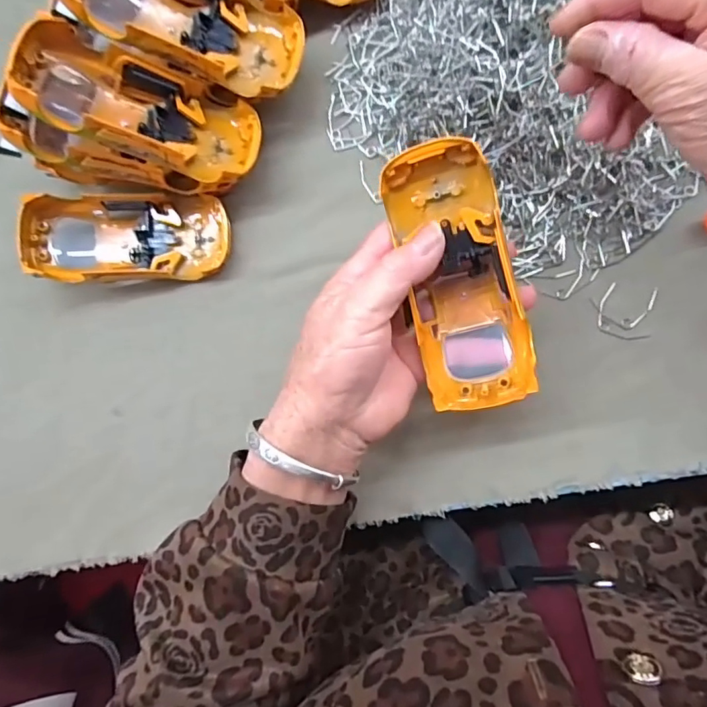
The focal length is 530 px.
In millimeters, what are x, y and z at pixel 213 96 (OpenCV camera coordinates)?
(-87, -159, 326)

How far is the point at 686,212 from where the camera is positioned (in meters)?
0.298

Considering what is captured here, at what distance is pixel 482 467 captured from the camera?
1.038ft

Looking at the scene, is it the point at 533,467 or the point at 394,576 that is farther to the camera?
the point at 394,576

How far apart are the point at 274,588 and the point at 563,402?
0.191m

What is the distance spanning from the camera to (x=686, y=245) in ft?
0.987

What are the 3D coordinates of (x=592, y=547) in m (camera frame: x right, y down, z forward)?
(0.157, 0.127, 0.346)

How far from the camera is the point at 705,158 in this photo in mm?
213

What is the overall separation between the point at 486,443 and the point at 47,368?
0.301 meters

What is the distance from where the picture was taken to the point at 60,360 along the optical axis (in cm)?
36.6

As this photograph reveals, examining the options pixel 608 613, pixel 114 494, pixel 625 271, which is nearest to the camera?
pixel 608 613

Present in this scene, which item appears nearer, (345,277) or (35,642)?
(345,277)

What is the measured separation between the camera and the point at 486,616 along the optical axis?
0.268 m

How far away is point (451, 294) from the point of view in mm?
285

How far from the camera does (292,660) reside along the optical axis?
0.266m

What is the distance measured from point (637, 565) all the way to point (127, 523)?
0.343 meters

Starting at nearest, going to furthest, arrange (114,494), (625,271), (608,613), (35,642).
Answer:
1. (608,613)
2. (625,271)
3. (114,494)
4. (35,642)

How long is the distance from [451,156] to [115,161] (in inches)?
7.70

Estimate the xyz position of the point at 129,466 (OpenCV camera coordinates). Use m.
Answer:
(-0.156, 0.079, 0.367)

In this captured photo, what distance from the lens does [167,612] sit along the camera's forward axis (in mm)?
275

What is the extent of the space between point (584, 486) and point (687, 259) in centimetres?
14.3

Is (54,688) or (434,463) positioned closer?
(434,463)

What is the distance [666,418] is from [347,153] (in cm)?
25.2
